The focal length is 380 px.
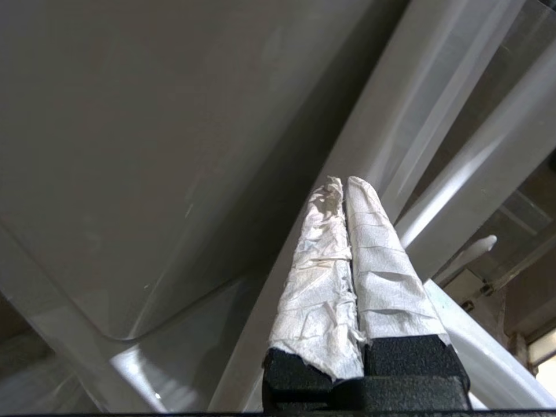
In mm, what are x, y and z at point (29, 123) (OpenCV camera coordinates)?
(-134, -46, 214)

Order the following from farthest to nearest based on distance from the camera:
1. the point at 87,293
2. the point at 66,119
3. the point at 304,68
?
the point at 87,293
the point at 66,119
the point at 304,68

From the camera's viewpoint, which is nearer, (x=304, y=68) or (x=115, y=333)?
(x=304, y=68)

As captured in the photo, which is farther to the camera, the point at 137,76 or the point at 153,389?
the point at 153,389

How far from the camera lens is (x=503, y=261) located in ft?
2.481

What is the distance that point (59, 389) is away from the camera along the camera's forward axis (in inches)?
23.28

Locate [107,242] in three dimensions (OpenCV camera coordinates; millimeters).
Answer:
(-97, 20, 222)

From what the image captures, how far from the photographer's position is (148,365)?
26.4cm

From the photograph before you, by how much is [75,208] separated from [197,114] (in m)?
0.103

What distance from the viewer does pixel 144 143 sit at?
0.614 ft

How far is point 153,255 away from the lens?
0.693 feet

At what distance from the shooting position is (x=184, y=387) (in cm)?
26.4

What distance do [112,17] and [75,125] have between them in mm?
57

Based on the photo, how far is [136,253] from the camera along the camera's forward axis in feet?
0.711

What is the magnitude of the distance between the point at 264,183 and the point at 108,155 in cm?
8.1

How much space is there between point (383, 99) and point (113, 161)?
139 mm

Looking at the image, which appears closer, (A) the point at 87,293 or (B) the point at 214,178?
(B) the point at 214,178

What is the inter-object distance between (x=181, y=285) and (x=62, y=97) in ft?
0.409

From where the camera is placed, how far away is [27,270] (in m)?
0.275

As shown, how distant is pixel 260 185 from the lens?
21.0 cm

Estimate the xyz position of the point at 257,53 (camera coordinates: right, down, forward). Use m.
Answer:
(-0.008, -0.061, 0.150)

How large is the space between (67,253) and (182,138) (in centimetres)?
12.3

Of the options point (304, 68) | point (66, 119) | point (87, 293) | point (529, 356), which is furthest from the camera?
point (529, 356)
